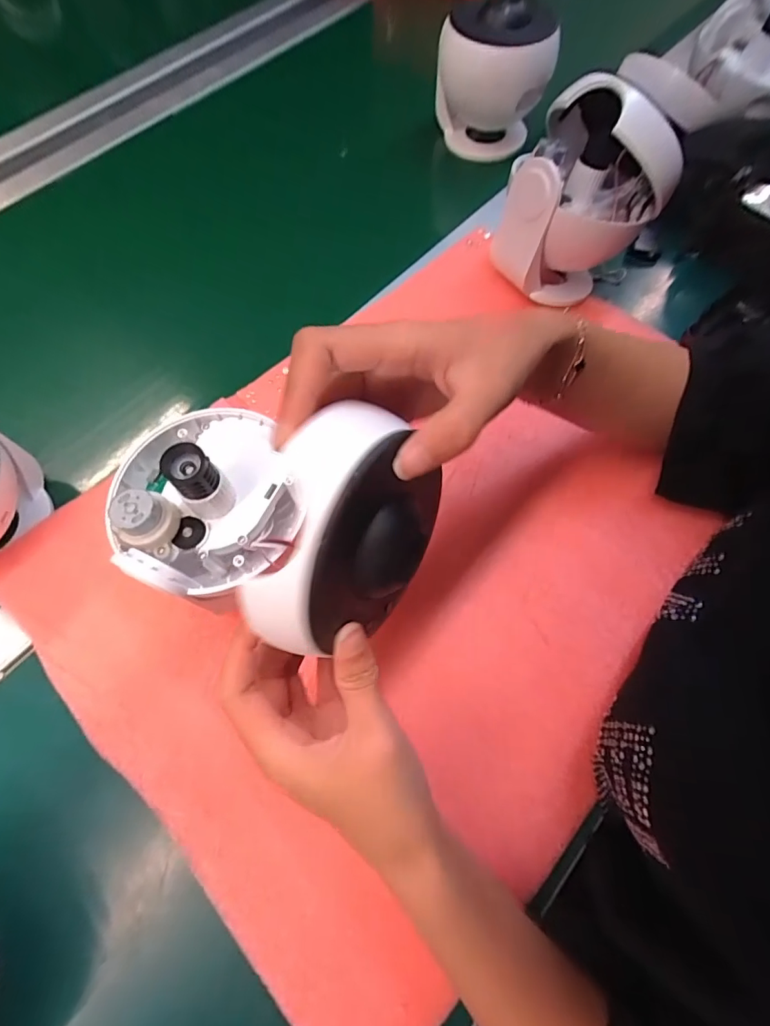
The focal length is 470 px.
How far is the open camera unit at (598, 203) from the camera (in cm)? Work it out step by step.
Opposite edges: (646, 97), (518, 291)
Physical size ≈ 18.6 cm
Apparent size = √((646 - 518)² + (291 - 97)²) = 232 px
Distance = focal length × physical size / apparent size = 470 × 18.6 / 232 = 37.7 cm
